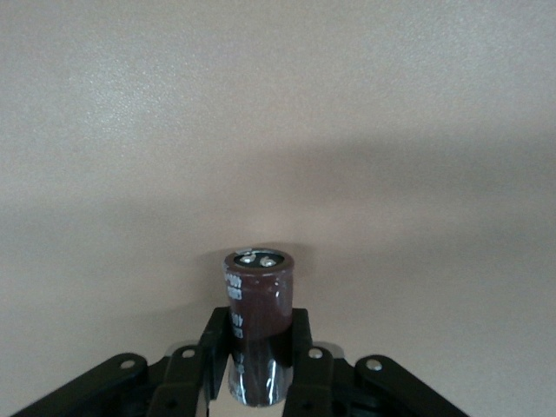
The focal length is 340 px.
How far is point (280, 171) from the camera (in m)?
0.16
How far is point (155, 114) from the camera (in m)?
0.15
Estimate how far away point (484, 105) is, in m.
0.15
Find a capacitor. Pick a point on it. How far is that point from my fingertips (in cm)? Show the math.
Where the fingertips would meet: at (259, 339), depth ≈ 16.4 cm
Capacitor: at (257, 273), depth ≈ 12.6 cm
Ahead = object depth - fingertip depth = 12.6 - 16.4 = -3.8 cm
Right of the fingertips ≈ 0.2 cm
Down from the fingertips ≈ -3.9 cm
Distance = √(ahead² + right² + down²) = √((-3.8)² + 0.2² + (-3.9)²) = 5.4 cm
